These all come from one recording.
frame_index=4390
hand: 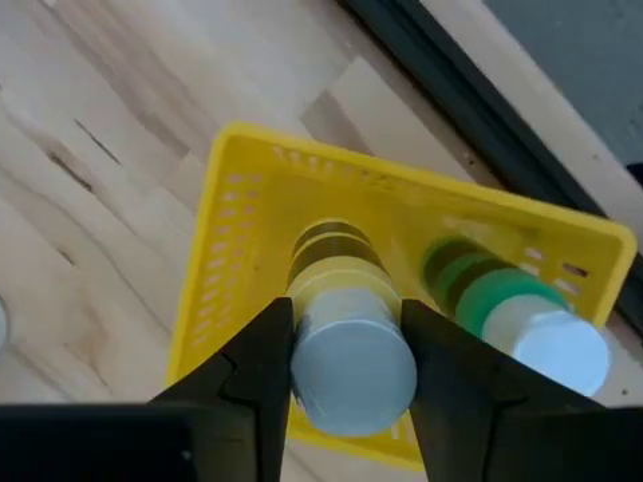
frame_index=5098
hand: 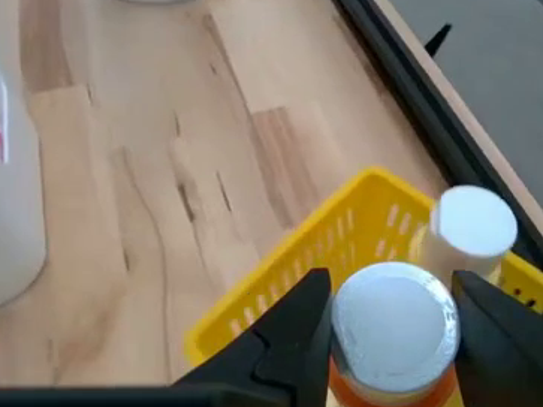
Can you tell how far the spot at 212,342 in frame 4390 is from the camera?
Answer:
19.6 centimetres.
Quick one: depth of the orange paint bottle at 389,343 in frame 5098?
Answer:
8.9 centimetres.
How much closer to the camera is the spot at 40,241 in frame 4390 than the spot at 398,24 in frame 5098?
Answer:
14.6 centimetres.
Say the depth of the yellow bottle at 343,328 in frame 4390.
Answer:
8.5 centimetres.
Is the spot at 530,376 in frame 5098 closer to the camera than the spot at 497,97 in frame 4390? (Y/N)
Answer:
Y.
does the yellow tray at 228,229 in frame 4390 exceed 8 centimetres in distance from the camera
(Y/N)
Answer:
Y.
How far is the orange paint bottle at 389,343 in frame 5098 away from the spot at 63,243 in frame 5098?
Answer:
21.9 centimetres.
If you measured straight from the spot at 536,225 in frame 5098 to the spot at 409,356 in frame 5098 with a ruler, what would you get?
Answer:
21.2 centimetres.
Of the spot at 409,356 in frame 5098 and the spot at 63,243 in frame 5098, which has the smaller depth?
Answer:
The spot at 409,356 in frame 5098.
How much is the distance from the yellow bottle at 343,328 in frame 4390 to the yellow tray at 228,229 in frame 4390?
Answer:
10.6 centimetres.
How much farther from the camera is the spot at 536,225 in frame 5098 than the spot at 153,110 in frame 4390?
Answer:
5.1 centimetres.
